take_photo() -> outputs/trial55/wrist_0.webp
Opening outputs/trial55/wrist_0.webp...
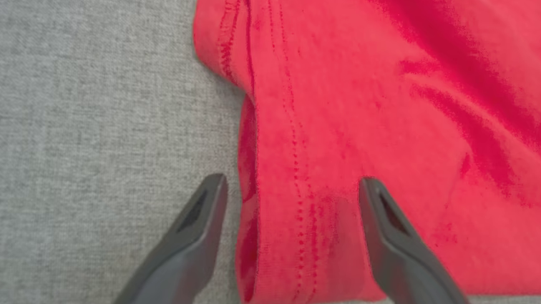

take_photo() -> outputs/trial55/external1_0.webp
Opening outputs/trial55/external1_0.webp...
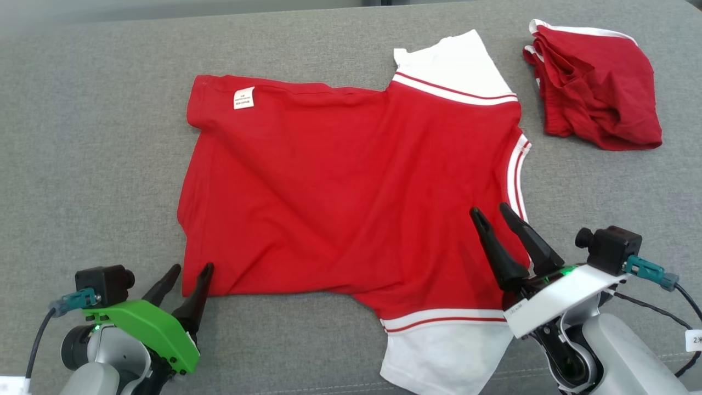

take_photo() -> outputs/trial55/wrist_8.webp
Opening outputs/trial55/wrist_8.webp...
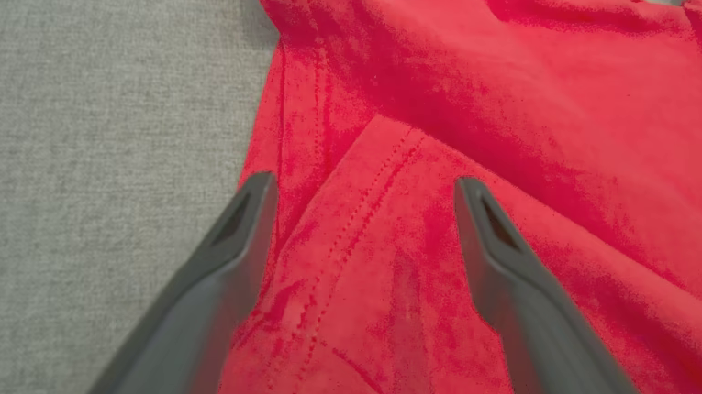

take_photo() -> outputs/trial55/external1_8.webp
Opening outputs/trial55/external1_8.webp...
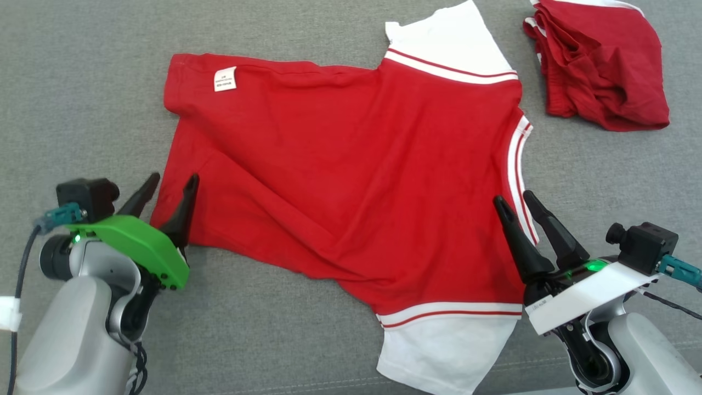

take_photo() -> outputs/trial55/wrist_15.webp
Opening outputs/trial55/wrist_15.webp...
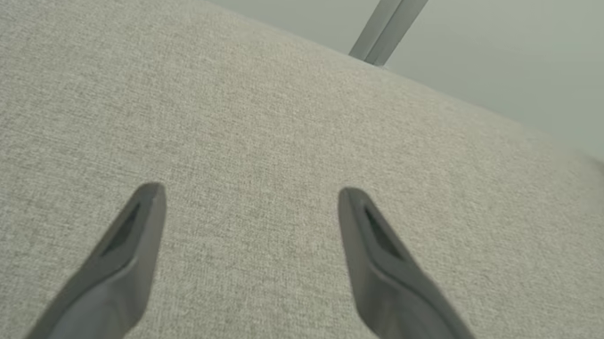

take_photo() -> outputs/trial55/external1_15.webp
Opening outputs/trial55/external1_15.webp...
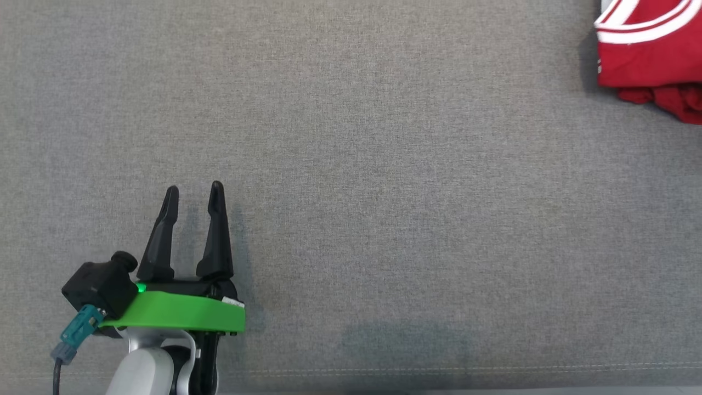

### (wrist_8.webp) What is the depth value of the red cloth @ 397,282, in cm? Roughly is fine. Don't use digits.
Thirteen centimetres

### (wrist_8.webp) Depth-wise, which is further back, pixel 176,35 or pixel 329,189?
Pixel 176,35

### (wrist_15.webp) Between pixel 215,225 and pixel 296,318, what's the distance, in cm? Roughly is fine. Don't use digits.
Five centimetres

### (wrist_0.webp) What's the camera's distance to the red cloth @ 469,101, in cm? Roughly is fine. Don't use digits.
Sixteen centimetres

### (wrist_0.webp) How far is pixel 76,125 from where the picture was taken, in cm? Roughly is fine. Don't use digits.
Eleven centimetres

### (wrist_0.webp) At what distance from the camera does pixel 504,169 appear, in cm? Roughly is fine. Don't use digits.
Fifteen centimetres

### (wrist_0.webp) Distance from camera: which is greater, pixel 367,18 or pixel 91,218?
Pixel 367,18

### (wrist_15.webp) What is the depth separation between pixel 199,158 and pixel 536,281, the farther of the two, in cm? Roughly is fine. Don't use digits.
Five centimetres

